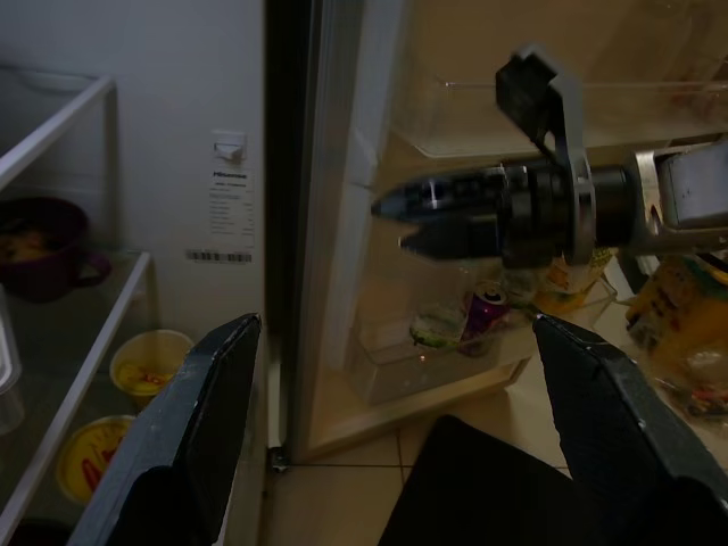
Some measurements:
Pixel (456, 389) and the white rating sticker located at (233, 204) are 0.635 m apart.
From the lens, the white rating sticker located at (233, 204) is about 0.457 m away.
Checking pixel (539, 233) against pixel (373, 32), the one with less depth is pixel (539, 233).
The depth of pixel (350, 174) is 0.436 m.
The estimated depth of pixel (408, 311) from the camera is 0.628 m.
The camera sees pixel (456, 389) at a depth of 0.920 m.
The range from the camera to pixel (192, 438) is 0.068 m.
